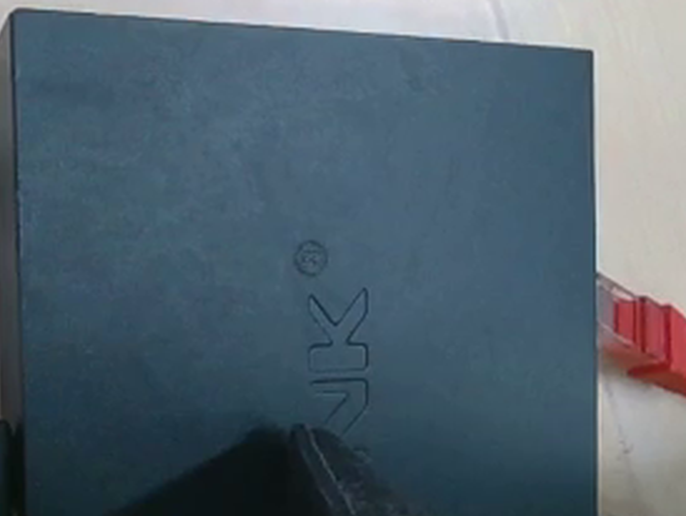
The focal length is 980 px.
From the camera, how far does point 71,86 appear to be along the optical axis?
0.133 metres

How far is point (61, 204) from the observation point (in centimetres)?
13.1

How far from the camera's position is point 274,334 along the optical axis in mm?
143

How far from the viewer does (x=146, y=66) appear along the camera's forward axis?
137 mm

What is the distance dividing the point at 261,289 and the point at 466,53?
50 mm

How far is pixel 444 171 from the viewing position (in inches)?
6.12

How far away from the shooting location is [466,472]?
0.154 meters

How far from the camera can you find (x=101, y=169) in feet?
0.439

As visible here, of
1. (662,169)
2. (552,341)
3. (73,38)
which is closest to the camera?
(73,38)

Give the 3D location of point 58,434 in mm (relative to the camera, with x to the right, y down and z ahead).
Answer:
(-39, 24, 129)

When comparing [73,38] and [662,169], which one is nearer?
[73,38]

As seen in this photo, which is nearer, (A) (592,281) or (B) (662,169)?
(A) (592,281)

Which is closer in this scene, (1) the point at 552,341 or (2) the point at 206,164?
(2) the point at 206,164

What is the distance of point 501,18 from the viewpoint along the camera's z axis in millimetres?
198

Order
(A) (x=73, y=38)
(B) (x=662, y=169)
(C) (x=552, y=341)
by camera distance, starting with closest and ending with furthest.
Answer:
(A) (x=73, y=38), (C) (x=552, y=341), (B) (x=662, y=169)

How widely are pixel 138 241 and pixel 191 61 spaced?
2.7 cm

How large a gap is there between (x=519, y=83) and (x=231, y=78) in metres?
0.047

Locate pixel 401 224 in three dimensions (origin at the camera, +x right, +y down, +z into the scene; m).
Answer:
(0.008, -0.005, 0.152)

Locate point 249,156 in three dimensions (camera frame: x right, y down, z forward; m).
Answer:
(-0.014, -0.015, 0.143)

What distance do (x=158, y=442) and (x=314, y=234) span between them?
0.124 feet

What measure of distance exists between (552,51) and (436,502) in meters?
0.073

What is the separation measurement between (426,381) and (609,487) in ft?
0.235

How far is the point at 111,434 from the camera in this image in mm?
132
